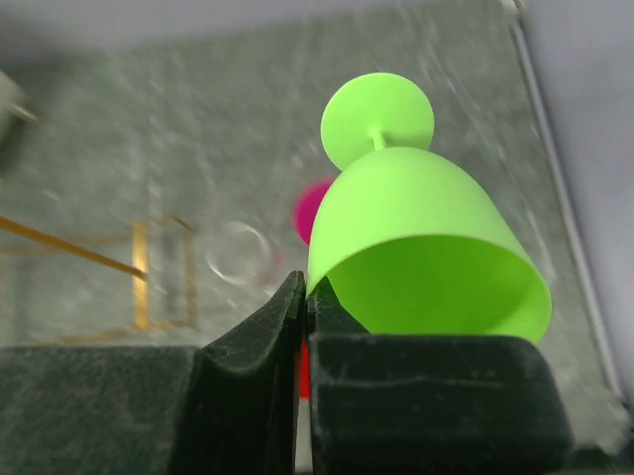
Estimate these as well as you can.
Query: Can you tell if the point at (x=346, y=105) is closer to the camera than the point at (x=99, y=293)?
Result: Yes
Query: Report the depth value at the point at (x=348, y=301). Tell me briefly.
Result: The point at (x=348, y=301) sits about 16.8 centimeters away.
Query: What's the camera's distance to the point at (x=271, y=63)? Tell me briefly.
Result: 66.0 centimeters.
